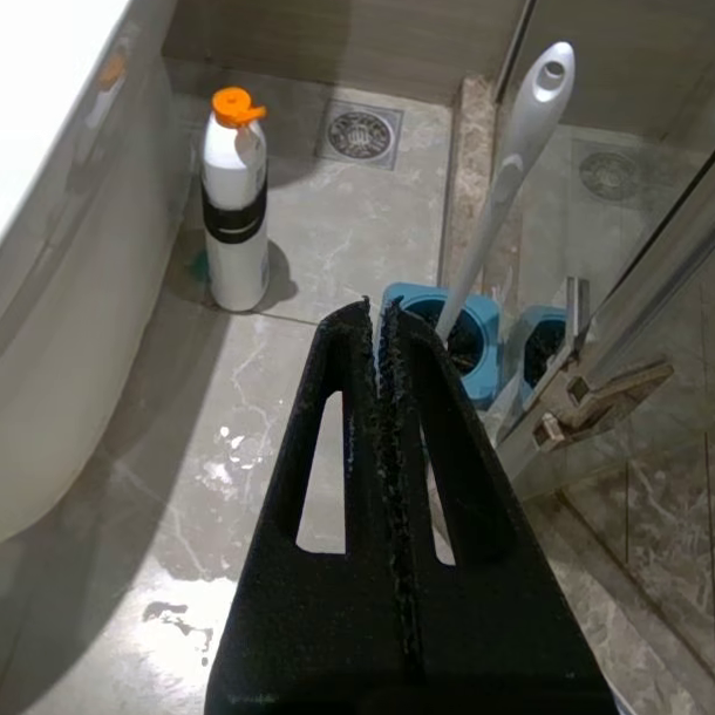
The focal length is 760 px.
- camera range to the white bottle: 67.5cm
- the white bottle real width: 5.8cm
